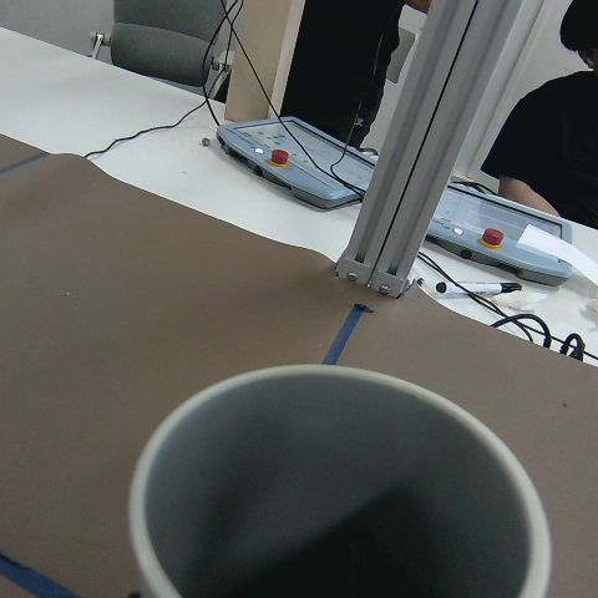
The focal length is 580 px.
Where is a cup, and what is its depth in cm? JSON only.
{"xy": [299, 480], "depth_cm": 16.5}
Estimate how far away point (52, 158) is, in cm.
66.0
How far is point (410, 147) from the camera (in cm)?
47.2
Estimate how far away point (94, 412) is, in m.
0.369
